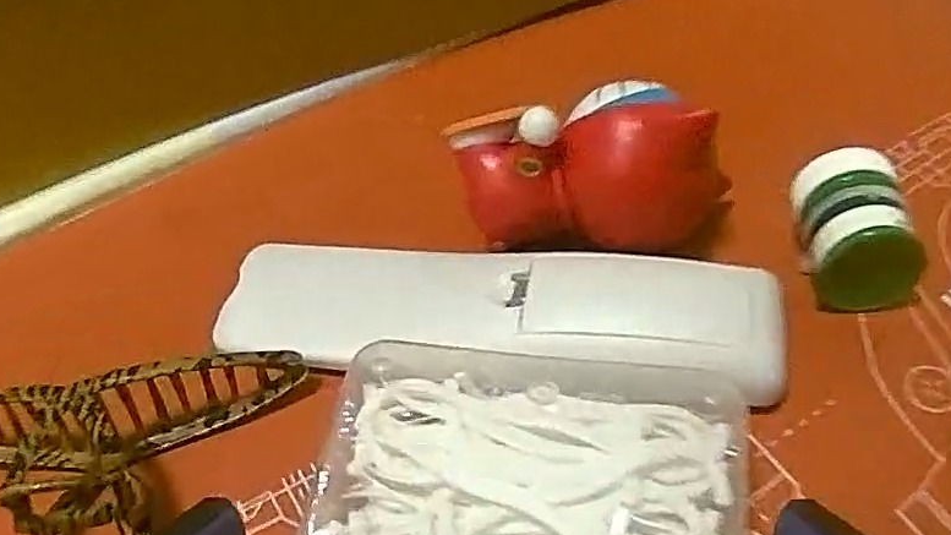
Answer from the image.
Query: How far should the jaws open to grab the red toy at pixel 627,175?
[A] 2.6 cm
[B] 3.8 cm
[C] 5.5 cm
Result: B
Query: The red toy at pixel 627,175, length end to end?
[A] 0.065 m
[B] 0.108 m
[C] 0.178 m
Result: A
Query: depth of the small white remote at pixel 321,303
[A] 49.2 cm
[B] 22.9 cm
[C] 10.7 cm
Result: B
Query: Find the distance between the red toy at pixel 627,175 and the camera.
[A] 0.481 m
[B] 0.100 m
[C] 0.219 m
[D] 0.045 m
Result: C
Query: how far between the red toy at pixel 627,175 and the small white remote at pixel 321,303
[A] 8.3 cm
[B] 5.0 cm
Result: A
